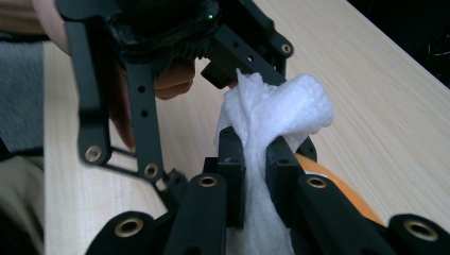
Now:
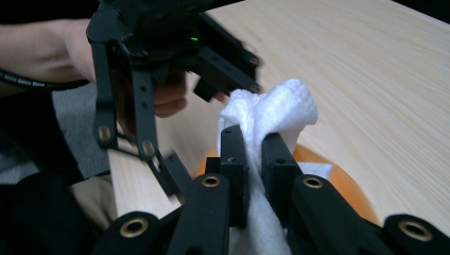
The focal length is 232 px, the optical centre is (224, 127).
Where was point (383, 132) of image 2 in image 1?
[357, 167]
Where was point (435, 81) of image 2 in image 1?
[405, 121]
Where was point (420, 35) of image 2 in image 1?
[398, 71]
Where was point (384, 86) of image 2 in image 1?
[363, 117]
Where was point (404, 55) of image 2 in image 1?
[383, 89]
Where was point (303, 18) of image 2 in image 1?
[295, 23]
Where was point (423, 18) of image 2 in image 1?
[401, 55]
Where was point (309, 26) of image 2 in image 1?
[301, 33]
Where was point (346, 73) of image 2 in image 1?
[330, 95]
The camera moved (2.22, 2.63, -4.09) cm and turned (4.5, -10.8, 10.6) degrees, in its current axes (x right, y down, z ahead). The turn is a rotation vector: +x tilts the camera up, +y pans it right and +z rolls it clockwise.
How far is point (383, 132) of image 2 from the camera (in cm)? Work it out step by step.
Same point in image 1: (357, 167)
Lens distortion: small
With the camera's turn undone = (357, 167) rotated by (-4.5, 10.8, -10.6) degrees = (434, 159)
Parallax in x = 434 − 383 = 51 px
Pixels from centre = 434 − 224 = 210 px
Depth = (focal length × move right − pixels from centre × move ahead) / parallax = (232 × 2.22 − 210 × (-4.09)) / 51 = (515.04 − (-858.9)) / 51 = 1373.94 / 51 = 26.9 cm
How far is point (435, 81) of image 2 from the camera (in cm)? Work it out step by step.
Same point in image 1: (405, 121)
Lens distortion: small
With the camera's turn undone = (405, 121) rotated by (-4.5, 10.8, -10.6) degrees = (483, 96)
Parallax in x = 483 − 435 = 48 px
Pixels from centre = 483 − 224 = 259 px
Depth = (focal length × move right − pixels from centre × move ahead) / parallax = (232 × 2.22 − 259 × (-4.09)) / 48 = (515.04 − (-1059.31)) / 48 = 1574.35 / 48 = 32.8 cm
